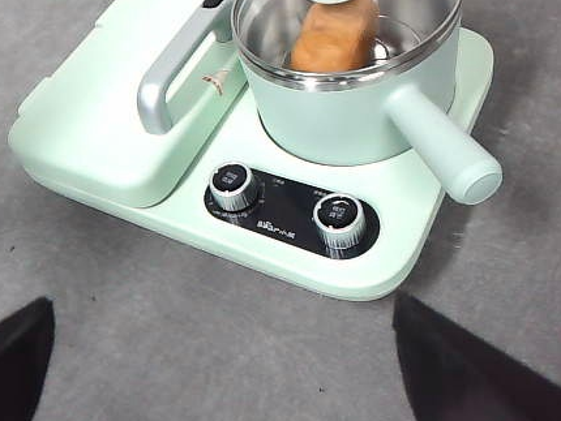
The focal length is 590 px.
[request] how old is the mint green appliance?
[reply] Can't tell its age from a photo.
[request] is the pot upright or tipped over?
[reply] The pot is upright.
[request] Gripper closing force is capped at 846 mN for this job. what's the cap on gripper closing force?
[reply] 846 mN
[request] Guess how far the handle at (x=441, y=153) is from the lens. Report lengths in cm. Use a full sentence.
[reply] Looking through the camera, the handle at (x=441, y=153) is about 33.8 centimeters away.
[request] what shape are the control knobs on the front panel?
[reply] They're round, like short cylinders.
